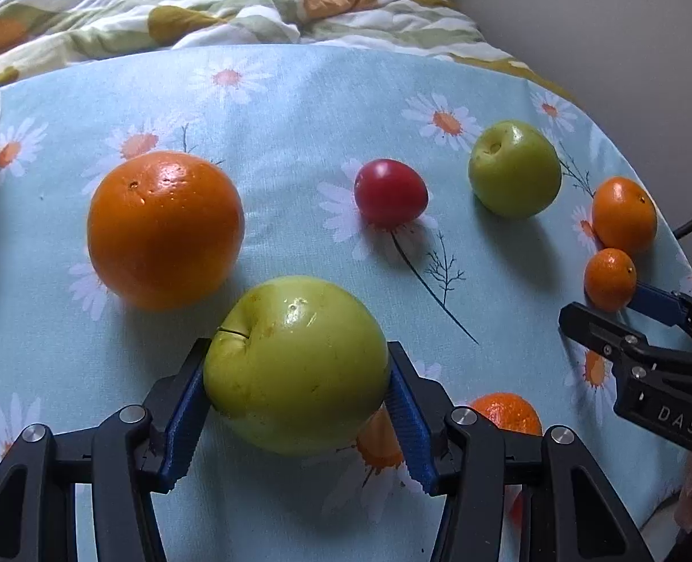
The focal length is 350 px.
Pixel column 421, row 17 vs pixel column 499, row 259, which is nearer the lens? Answer: pixel column 499, row 259
Is pixel column 167, row 390 set back farther from the camera than pixel column 43, row 255? Answer: no
I want to know how far pixel column 43, row 255 is from pixel column 167, row 390. Use millimeters. Answer: 106 mm
Need depth of pixel column 339, row 276 from the camera. Use millimeters. Answer: 150 mm
Measure how far pixel column 569, row 139 and pixel column 211, row 240 are from each other. Use millimeters. Answer: 314 mm
Which is closer to where the photo was taken from, pixel column 211, row 240 or pixel column 569, row 139? Answer: pixel column 211, row 240
